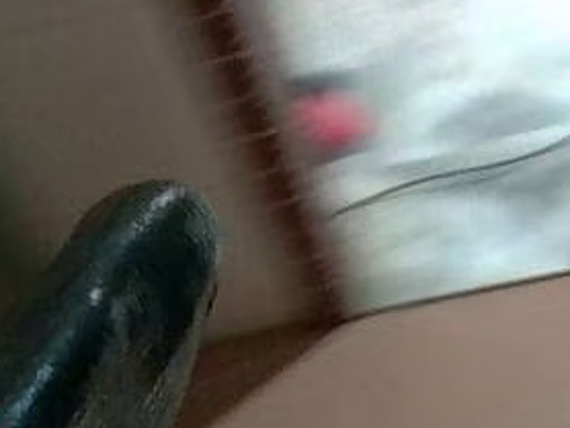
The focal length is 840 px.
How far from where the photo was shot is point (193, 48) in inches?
35.65

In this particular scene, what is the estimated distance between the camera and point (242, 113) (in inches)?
37.46

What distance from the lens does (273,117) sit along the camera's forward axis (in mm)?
952

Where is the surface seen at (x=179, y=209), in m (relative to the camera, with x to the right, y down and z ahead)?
(-0.011, 0.000, 0.094)

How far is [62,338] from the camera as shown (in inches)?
2.76

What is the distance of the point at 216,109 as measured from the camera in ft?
3.12

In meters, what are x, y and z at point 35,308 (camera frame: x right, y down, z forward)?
(-0.021, 0.008, 0.074)

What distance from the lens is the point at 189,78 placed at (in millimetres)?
929

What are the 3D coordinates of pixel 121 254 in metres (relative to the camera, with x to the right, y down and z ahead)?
(-0.015, 0.004, 0.083)

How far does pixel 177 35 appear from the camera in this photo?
0.90m

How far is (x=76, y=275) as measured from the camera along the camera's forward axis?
78 mm

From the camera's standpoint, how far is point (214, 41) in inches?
35.42
